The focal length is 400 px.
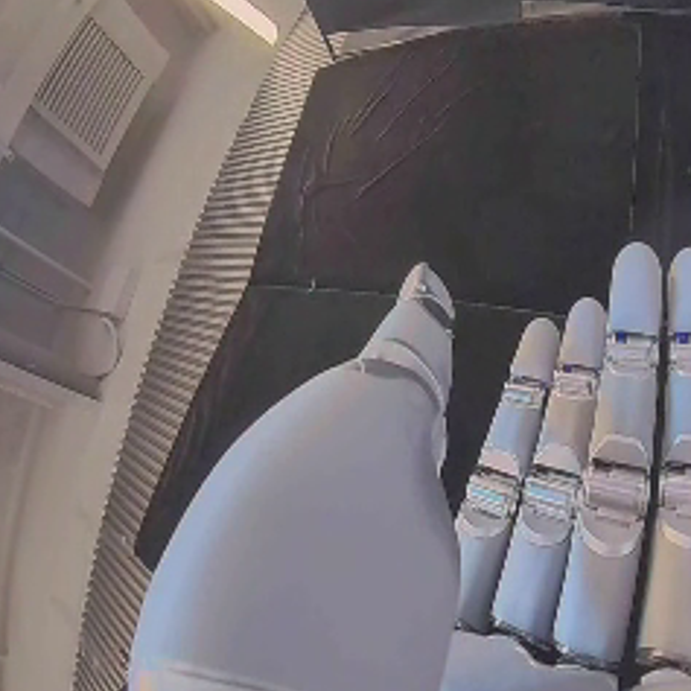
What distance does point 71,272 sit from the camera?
1.878 metres

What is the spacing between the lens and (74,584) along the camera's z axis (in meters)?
1.295

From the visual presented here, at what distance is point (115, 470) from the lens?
1.381 metres

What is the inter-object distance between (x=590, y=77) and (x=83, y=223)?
2.339 m

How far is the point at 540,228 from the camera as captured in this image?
2.385ft

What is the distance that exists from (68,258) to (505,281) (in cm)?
216.7

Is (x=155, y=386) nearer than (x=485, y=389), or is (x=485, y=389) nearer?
(x=485, y=389)

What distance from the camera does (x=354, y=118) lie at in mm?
1176

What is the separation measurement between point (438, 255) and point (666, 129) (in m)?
0.554

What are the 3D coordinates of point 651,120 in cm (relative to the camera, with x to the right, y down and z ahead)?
(63.0, -41.1, 63.8)

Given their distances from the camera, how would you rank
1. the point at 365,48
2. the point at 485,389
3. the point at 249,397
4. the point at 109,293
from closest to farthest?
the point at 485,389
the point at 249,397
the point at 365,48
the point at 109,293

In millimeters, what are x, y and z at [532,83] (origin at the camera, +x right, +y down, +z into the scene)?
(453, -555, 868)

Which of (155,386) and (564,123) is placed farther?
(155,386)

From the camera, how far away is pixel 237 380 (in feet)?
3.518

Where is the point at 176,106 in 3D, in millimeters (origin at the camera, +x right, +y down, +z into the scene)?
(-1013, -1128, 2123)

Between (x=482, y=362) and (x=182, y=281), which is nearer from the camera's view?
(x=482, y=362)

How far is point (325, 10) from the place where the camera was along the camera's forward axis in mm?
1278

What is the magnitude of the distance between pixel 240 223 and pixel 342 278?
62.2 cm

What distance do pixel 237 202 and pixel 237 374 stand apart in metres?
0.660

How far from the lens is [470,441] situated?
666mm

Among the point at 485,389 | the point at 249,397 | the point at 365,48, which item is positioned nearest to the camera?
the point at 485,389

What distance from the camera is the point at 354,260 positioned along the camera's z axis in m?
0.980

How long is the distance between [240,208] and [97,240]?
42.21 inches
